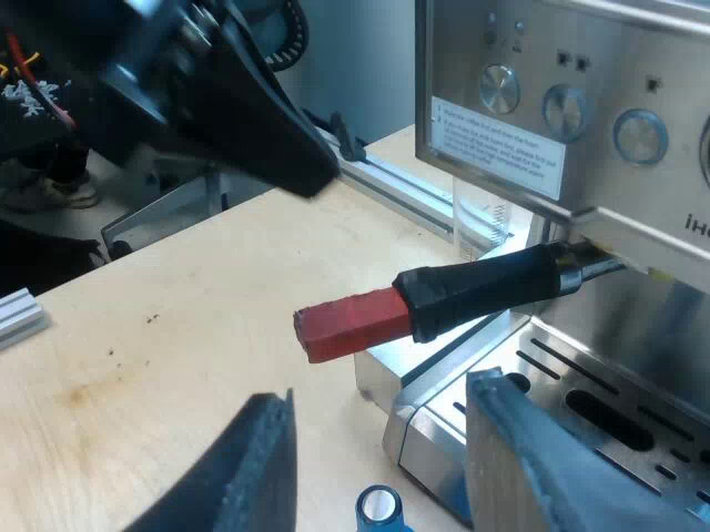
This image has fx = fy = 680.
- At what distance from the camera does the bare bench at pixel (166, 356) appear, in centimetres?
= 56
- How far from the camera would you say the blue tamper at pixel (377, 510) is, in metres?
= 0.36
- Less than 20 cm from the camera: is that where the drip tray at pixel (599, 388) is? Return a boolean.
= False
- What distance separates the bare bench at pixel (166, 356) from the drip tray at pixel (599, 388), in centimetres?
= 33
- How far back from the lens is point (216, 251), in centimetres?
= 67
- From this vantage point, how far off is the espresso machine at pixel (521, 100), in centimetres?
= 27
